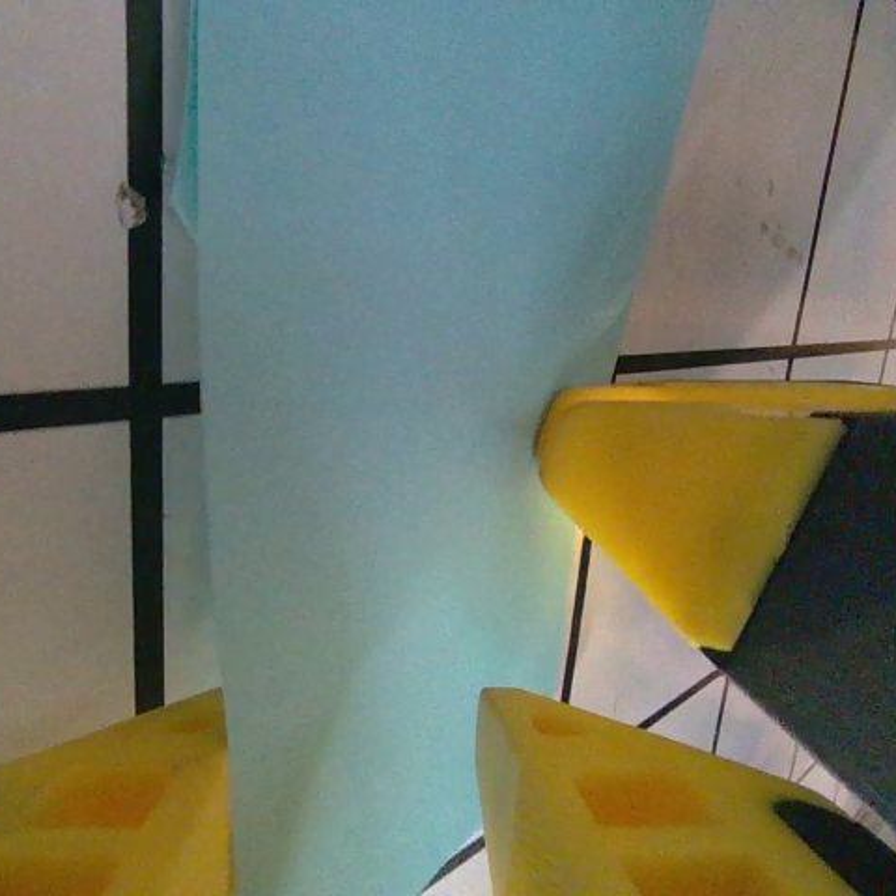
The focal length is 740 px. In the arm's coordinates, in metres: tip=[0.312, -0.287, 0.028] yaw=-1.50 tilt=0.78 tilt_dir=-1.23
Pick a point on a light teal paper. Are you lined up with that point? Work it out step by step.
Light teal paper: at (434, 172)
Where the gripper would land if lowered vertically: (286, 667)
Error right in the picture: about 0.028 m
Error up in the picture: about 0.068 m
Picture right, in the arm's axes = (cos(yaw), sin(yaw)) = (cos(-1.50), sin(-1.50)) = (0.071, -0.997)
Picture up, in the arm's axes = (-sin(yaw), cos(yaw)) = (0.997, 0.071)
Move = error right * picture right + error up * picture up = 0.028 * (0.071, -0.997) + 0.068 * (0.997, 0.071) = (0.070, -0.023) m
New position = tip + move = (0.312, -0.287) + (0.070, -0.023) = (0.382, -0.310) m
Length of the move = sqrt(0.070^2 + (-0.023)^2) = 0.074 m
Lined up (within 0.02 m)? 0.074 >= 0.02, so no
